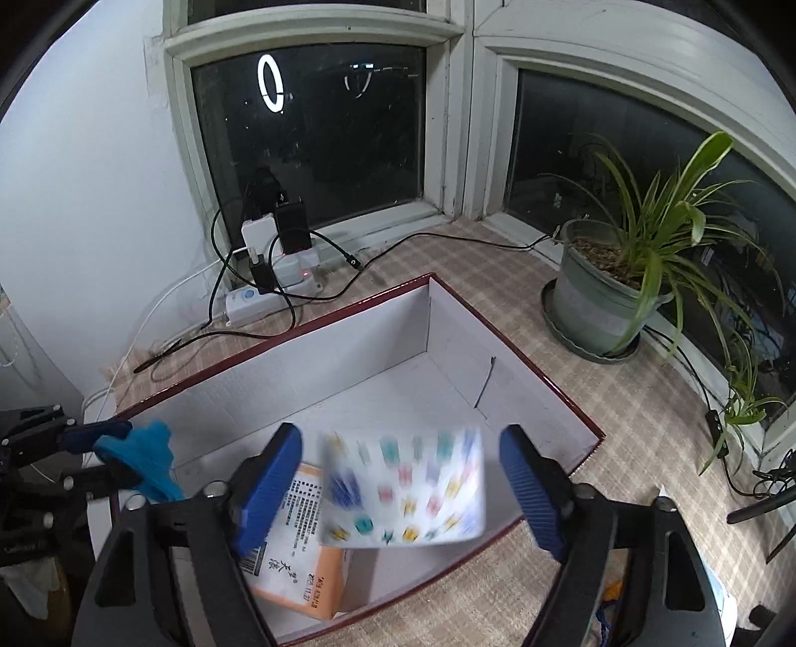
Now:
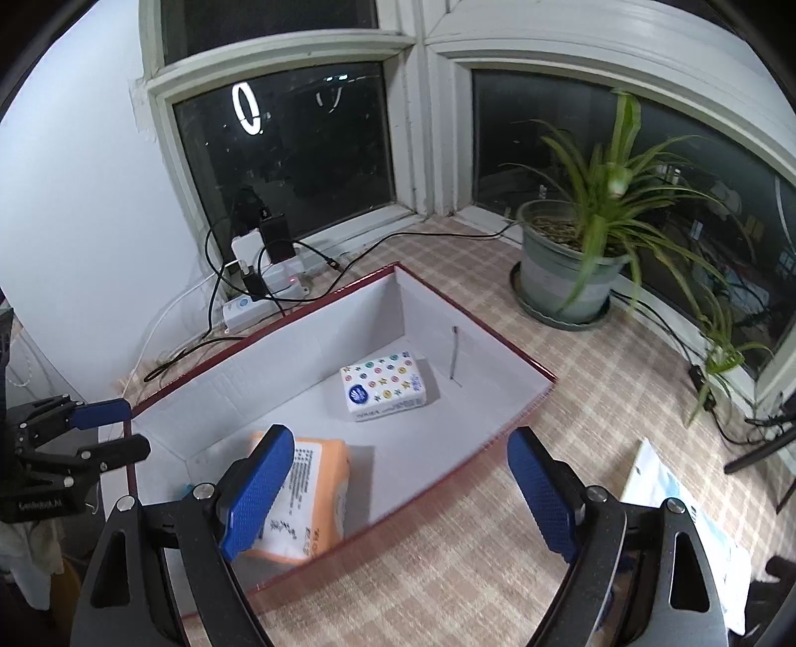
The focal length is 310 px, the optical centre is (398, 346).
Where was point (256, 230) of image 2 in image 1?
[271, 215]
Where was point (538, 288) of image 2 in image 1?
[573, 314]
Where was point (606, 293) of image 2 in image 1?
[640, 328]
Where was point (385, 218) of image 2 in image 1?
[410, 215]
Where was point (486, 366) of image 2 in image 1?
[523, 405]
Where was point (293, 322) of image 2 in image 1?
[310, 332]
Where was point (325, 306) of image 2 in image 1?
[348, 316]
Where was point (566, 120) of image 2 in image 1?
[616, 137]
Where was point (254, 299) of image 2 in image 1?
[261, 292]
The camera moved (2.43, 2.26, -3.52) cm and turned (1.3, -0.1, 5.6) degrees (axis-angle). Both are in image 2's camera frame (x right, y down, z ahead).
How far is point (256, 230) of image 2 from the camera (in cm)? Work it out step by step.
Match in image 1: (271, 215)
Lens distortion: too large to triangulate
Estimated depth ≈ 37.4 cm
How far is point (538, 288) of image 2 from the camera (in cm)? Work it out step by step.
Match in image 1: (573, 314)
Lens distortion: too large to triangulate
Estimated depth ≈ 34.4 cm
